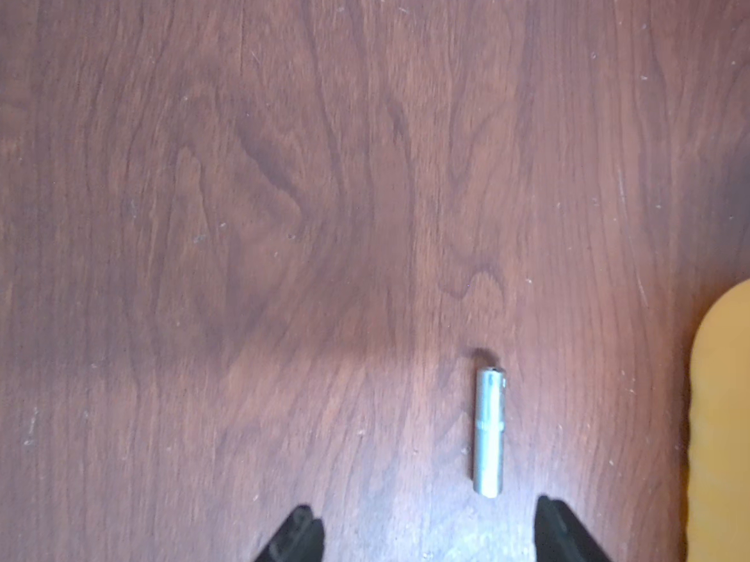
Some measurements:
Input: What's the z-distance of the slender silver metal socket seen at (491, 379) from the camera? No need to be exact.
Output: 172 millimeters.
Input: Left of the end effector or right of it, where's the slender silver metal socket seen at (491, 379)?
Output: Right.
